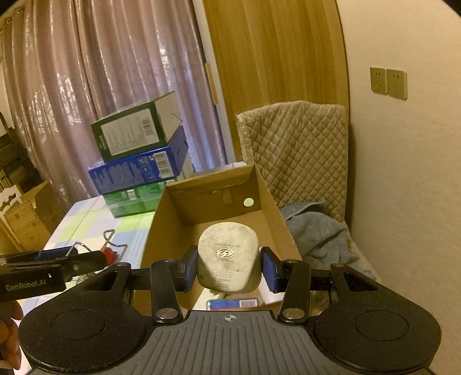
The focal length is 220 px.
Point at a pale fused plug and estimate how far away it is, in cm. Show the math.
Pixel: (228, 254)
Edges: (229, 221), (229, 293)
Apparent span = 293 − 221 = 72 px
Actual span ≈ 4.6 cm
Distance = focal length × actual span / apparent span = 220 × 4.6 / 72 = 14.1 cm
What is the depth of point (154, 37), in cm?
110.7
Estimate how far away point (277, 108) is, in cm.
67.7
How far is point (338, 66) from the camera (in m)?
0.633
